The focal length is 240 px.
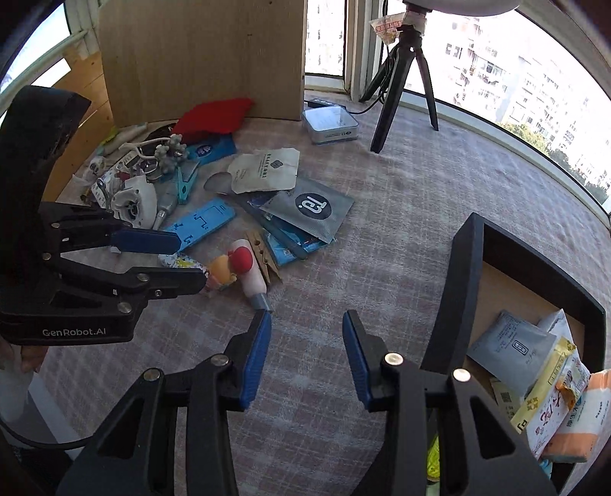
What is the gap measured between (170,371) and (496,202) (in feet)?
1.441

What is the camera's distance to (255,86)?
0.973ft

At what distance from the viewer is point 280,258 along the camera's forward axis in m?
0.208

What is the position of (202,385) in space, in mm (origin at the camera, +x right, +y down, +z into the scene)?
(-34, 43, 63)

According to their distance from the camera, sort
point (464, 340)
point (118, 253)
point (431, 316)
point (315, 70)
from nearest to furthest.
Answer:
point (464, 340)
point (431, 316)
point (118, 253)
point (315, 70)

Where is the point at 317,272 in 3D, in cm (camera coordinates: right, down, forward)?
(1.0, 1.6, 21.1)

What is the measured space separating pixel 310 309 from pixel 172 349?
5.26 inches

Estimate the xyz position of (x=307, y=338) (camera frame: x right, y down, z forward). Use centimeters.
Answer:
(0.2, 6.9, 18.3)

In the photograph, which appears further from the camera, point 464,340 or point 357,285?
point 357,285

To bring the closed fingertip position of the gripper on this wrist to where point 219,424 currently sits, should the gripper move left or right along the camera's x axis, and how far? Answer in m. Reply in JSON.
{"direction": "left", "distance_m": 0.025}

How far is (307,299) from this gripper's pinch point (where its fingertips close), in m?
0.070

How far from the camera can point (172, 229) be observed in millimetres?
217

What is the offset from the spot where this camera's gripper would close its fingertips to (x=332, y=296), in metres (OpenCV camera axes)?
(0.022, 0.000, 0.070)

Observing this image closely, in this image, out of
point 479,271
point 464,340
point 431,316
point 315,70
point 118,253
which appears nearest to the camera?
point 464,340

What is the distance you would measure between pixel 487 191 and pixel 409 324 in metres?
0.240

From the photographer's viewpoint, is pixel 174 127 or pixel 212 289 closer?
pixel 212 289

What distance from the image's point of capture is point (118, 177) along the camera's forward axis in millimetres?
239

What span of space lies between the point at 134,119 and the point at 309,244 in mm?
568

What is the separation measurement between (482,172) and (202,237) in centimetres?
40.4

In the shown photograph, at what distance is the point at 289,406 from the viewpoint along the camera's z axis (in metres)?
0.157

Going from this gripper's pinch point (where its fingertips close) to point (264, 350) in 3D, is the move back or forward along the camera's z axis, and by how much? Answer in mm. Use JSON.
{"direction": "back", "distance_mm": 32}

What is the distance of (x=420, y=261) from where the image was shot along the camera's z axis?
8.31 inches

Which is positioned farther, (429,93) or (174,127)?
(174,127)

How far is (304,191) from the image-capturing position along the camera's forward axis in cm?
24.2

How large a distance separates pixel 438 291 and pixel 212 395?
8.09 inches

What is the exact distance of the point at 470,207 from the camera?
242 millimetres

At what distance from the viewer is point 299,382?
166mm
